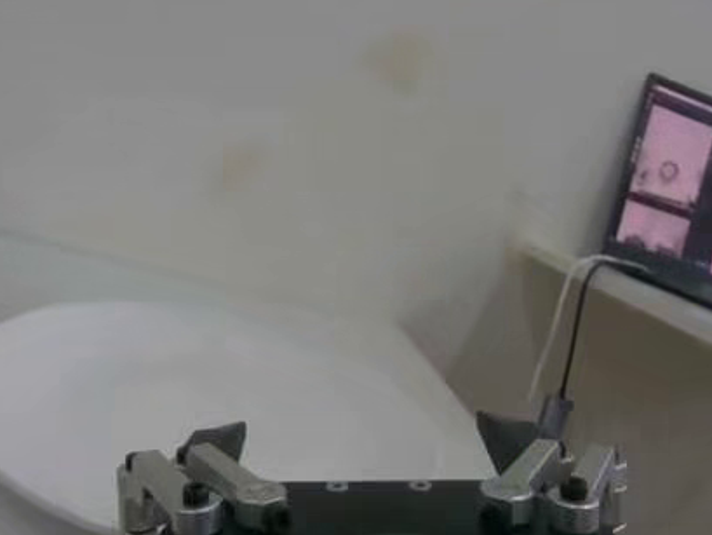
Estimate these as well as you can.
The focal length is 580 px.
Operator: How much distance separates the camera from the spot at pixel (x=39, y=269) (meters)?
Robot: about 0.578 m
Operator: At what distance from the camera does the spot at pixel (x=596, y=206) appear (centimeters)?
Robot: about 82.6 cm
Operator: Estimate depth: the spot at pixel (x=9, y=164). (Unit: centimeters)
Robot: about 63.6 cm
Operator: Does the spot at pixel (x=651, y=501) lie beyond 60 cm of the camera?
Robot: yes
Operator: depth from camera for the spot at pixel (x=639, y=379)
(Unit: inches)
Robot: about 34.4 in
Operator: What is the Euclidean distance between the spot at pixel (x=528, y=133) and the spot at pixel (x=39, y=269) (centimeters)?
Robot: about 61.6 cm
